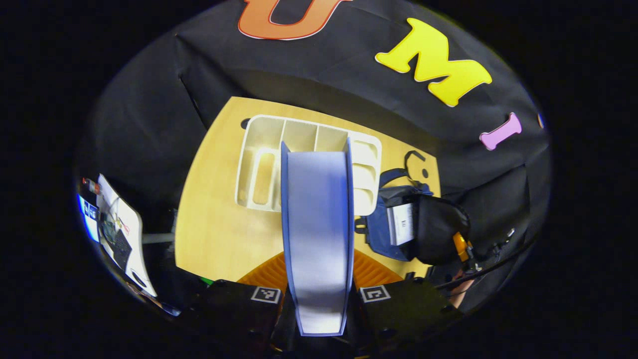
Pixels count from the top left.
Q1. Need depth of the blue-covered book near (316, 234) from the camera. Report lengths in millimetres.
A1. approx. 91 millimetres

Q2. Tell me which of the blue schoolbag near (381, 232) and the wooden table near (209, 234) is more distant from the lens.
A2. the blue schoolbag

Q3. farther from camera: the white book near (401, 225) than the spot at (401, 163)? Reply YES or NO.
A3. NO

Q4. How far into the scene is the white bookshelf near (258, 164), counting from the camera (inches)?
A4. approx. 18.3 inches

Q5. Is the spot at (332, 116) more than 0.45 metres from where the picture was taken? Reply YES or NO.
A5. YES

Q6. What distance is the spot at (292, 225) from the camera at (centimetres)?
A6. approx. 9.1 centimetres

